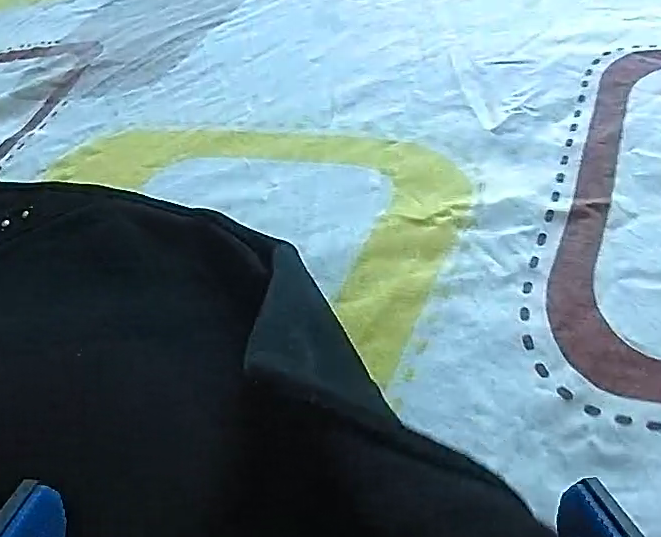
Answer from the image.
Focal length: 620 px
As for the spot at pixel 259,249 and the spot at pixel 450,414, the farther away is the spot at pixel 259,249.
Comparing the spot at pixel 131,158 with the spot at pixel 427,361, the object at greater depth is the spot at pixel 131,158.
The camera depth at the spot at pixel 638,417 is 18.5 centimetres.
The spot at pixel 33,445 has a depth from the camera of 19.7 centimetres.
From the lens, the spot at pixel 381,398 is about 20.2 centimetres away.
